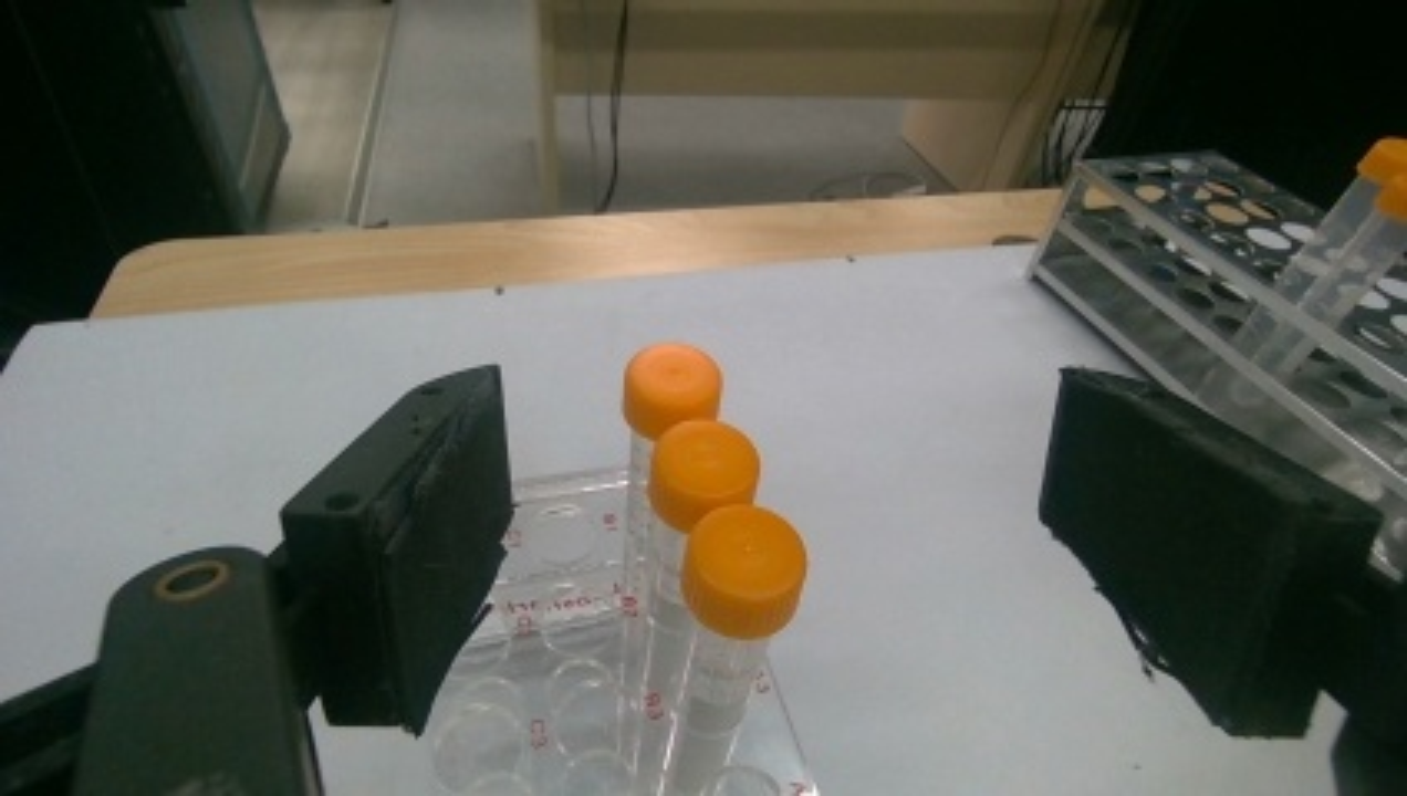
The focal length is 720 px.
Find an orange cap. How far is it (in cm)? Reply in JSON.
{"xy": [744, 552], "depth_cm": 12.1}
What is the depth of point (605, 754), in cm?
14.4
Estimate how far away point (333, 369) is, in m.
0.314
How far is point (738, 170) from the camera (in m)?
2.022
